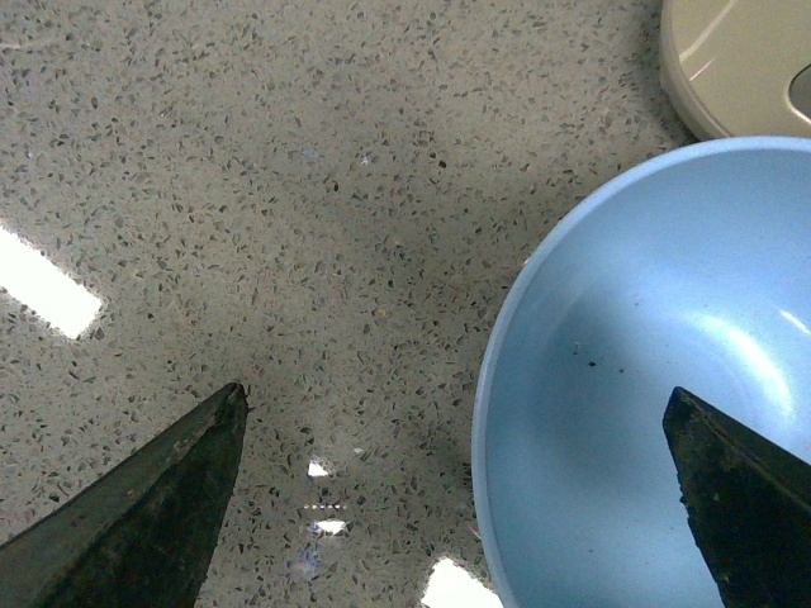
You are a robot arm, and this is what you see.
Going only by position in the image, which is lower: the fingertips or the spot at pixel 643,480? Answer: The spot at pixel 643,480 is lower in the image.
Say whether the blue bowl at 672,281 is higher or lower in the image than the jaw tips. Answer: The blue bowl at 672,281 is higher in the image.
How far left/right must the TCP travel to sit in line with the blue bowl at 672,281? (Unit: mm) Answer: It comes to 68mm to the right.
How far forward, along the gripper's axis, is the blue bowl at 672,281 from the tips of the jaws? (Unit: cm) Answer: 5.2cm forward.
